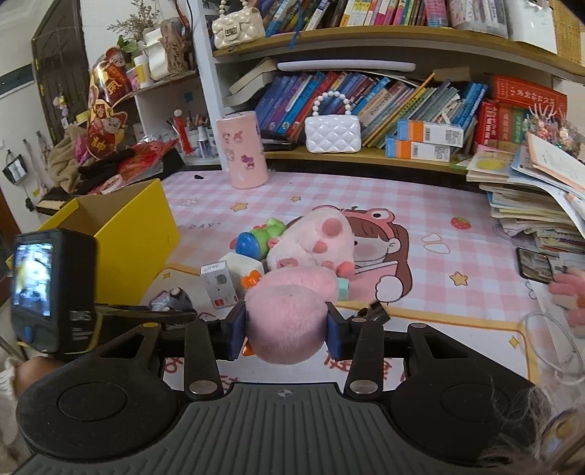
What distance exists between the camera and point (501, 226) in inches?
14.01

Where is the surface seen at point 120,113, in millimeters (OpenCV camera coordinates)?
(-595, -477, 789)

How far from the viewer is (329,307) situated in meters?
0.125

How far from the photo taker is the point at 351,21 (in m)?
0.437

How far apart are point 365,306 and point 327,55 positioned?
575 millimetres

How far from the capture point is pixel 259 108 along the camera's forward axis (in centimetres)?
67.7

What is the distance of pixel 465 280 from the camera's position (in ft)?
0.938

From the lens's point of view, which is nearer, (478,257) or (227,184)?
(478,257)

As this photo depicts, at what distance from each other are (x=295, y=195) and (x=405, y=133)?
272 mm

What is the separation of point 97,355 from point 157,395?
27mm

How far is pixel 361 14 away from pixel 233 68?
0.371 m

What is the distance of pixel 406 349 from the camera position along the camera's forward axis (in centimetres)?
8.0

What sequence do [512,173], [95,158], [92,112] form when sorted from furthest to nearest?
[95,158] → [92,112] → [512,173]

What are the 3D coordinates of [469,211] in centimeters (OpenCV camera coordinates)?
(33.6, -5.7, 40.8)

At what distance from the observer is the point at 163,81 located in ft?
2.329

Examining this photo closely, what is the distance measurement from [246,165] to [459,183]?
18.65 inches

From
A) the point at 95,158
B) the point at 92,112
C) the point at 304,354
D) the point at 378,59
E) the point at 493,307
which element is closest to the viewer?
the point at 304,354

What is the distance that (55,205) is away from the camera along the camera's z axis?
2.805 ft

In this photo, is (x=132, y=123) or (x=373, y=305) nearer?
(x=373, y=305)

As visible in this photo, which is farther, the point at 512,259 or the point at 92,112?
the point at 92,112

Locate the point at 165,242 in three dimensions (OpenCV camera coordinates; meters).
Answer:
(-0.190, -0.001, 0.416)

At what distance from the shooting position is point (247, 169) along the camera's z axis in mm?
568

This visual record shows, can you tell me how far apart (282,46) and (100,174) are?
2.337ft
